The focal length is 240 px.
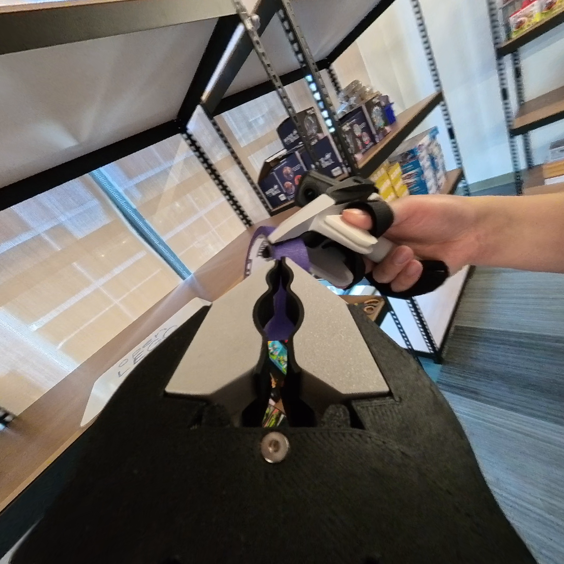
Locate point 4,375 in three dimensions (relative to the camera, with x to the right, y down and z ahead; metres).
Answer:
(-0.911, 0.306, 0.777)

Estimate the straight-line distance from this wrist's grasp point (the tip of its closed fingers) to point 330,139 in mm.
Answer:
983

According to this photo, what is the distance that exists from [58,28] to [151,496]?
0.721 m

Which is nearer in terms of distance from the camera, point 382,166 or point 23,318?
point 23,318

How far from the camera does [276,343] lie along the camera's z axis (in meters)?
0.874

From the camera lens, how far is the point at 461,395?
1.179 m

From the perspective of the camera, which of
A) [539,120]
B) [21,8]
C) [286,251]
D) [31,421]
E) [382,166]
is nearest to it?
[286,251]

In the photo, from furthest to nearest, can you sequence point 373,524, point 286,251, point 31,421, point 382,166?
point 382,166
point 31,421
point 286,251
point 373,524

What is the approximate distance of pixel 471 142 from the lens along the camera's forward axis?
2.362 metres

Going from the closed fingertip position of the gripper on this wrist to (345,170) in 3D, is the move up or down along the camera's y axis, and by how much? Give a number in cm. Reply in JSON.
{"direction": "up", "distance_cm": 45.1}

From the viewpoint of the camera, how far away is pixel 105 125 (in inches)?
32.06

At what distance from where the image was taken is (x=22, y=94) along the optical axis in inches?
20.61

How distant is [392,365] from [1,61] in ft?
2.576

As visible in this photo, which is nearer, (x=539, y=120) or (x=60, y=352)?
(x=60, y=352)

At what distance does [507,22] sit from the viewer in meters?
1.543

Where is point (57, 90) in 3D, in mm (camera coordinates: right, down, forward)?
(-540, -461, 570)

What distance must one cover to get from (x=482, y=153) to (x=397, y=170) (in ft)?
6.055

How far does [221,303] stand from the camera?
0.097 meters

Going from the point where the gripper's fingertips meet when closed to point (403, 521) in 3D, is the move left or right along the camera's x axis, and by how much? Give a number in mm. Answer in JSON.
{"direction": "right", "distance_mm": 21}

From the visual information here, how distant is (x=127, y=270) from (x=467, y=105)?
10.220 feet

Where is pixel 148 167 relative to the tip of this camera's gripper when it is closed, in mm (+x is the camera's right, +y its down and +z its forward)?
(-588, -492, 892)

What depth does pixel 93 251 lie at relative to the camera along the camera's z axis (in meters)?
0.927

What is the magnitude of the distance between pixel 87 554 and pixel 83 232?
3.809 ft

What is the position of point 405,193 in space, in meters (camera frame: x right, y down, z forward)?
(0.723, -0.522, 1.389)

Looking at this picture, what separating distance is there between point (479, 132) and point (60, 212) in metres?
3.280

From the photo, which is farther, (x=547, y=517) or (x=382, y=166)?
(x=382, y=166)

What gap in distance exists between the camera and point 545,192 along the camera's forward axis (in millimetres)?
1857
